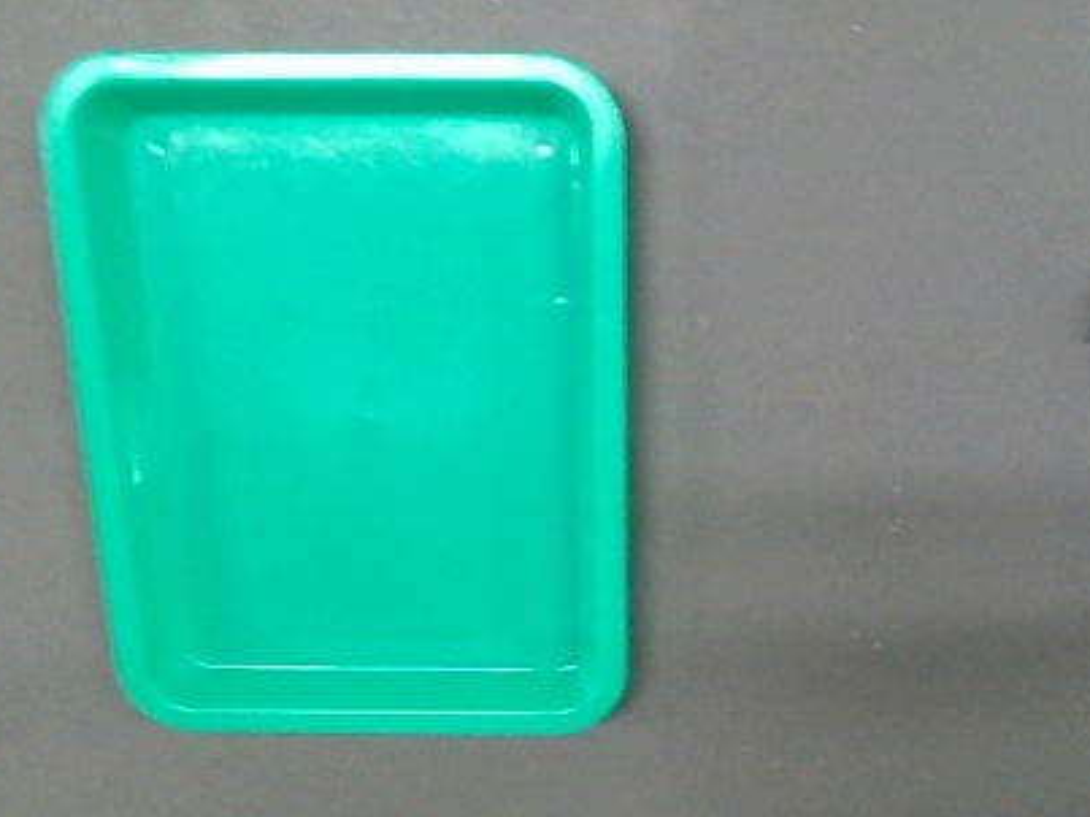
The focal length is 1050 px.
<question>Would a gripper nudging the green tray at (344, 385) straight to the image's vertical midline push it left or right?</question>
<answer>right</answer>
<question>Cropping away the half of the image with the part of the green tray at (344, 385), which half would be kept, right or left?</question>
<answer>right</answer>
